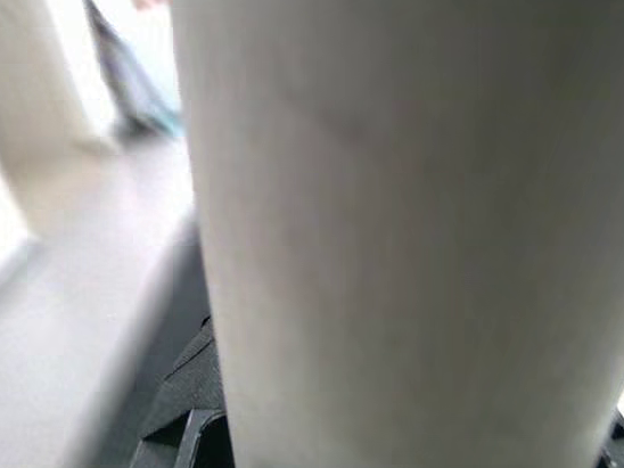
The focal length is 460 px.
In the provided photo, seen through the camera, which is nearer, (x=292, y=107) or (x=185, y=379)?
(x=292, y=107)

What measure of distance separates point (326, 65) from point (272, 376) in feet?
0.116

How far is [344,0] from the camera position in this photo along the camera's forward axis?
0.035 metres

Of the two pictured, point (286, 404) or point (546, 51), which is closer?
point (546, 51)

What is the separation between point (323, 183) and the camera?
0.041 m

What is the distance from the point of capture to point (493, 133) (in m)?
0.037

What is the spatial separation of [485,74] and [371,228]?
16 millimetres

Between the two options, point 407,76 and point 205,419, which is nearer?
point 407,76

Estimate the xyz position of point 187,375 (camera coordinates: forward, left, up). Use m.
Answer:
(0.071, 0.019, -0.022)

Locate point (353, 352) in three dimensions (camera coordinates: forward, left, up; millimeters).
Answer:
(47, -4, -12)

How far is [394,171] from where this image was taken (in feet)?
0.127

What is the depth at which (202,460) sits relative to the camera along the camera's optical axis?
0.198 ft

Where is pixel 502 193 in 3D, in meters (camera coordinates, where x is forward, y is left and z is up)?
(0.038, -0.016, 0.003)

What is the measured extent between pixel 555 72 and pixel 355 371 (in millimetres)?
33

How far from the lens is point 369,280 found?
43 millimetres

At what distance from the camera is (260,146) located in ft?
0.142

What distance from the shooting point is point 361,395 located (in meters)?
0.050

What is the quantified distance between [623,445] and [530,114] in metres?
0.053

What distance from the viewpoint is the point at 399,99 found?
3.6 cm

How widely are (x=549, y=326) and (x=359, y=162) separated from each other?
0.082ft
